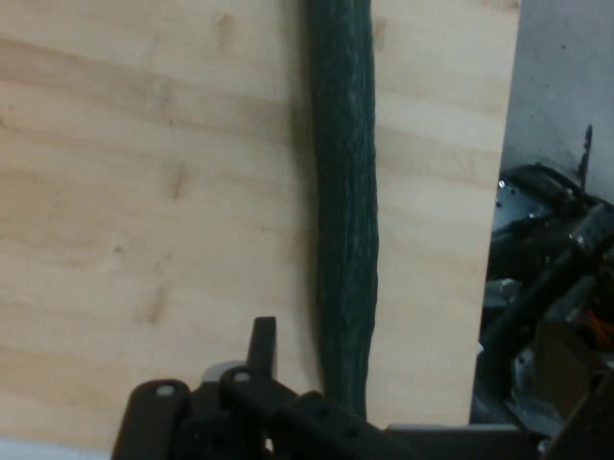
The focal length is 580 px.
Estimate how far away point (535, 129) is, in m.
1.107
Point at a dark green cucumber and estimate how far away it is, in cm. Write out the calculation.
Location: (338, 23)
Opposite edges: (319, 209), (376, 206)
Span in pixels = √((376 − 319)² + (209 − 206)²) = 57 px
True span ≈ 3.3 cm
Depth = focal length × true span / span in pixels = 580 × 3.3 / 57 = 33.6 cm
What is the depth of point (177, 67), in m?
0.346
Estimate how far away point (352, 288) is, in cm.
32.1
